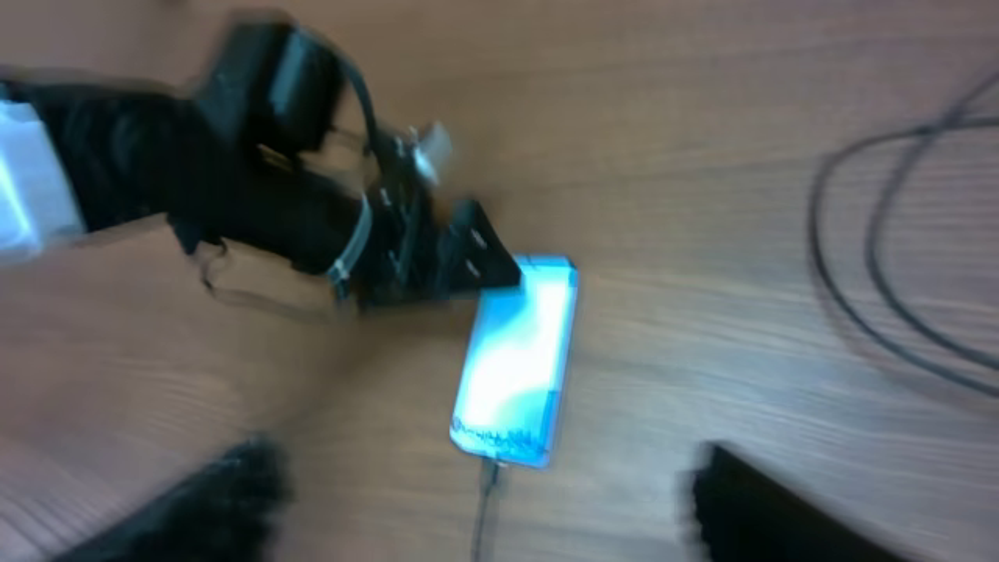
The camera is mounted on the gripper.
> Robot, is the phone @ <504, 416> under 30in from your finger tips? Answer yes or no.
Yes
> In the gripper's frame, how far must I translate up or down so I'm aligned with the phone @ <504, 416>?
Down by 7.1in
